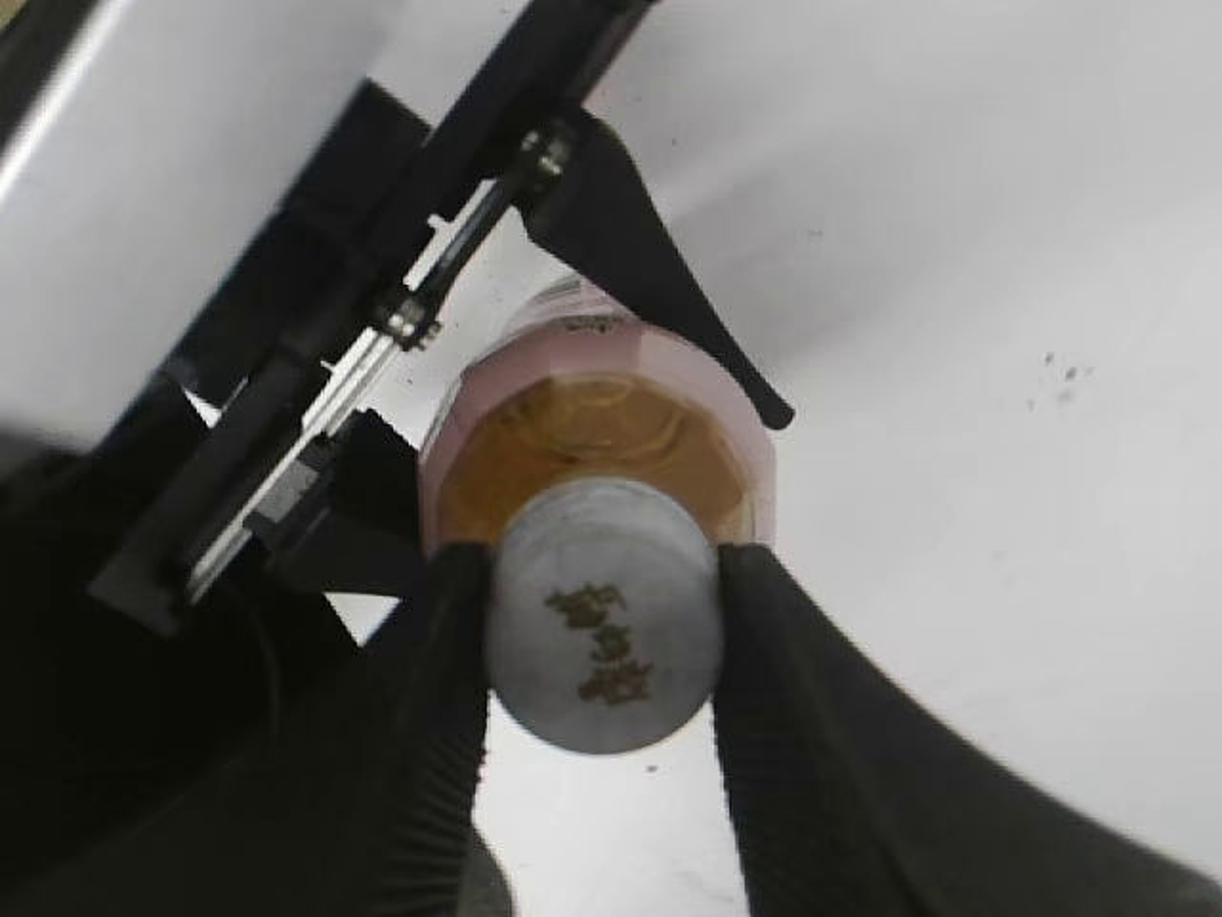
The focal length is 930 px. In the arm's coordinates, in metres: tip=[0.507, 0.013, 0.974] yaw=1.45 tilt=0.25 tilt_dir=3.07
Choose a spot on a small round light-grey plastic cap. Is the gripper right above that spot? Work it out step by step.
Small round light-grey plastic cap: at (602, 642)
Spot straight below the gripper: (606, 619)
Offset right in the picture ≈ 0.000 m
Offset up in the picture ≈ 0.002 m
Picture right, in the arm's axes = (cos(yaw), sin(yaw)) = (cos(1.45), sin(1.45)) = (0.121, 0.993)
Picture up, in the arm's axes = (-sin(yaw), cos(yaw)) = (-0.993, 0.121)
Move = offset right * picture right + offset up * picture up = 0.000 * (0.121, 0.993) + 0.002 * (-0.993, 0.121) = (-0.002, 0.000) m
Target = tip + move = (0.507, 0.013) + (-0.002, 0.000) = (0.505, 0.013) m
Length of the move = sqrt((-0.002)^2 + 0.000^2) = 0.002 m
Lined up (within 0.02 m)? 0.002 < 0.02, so yes
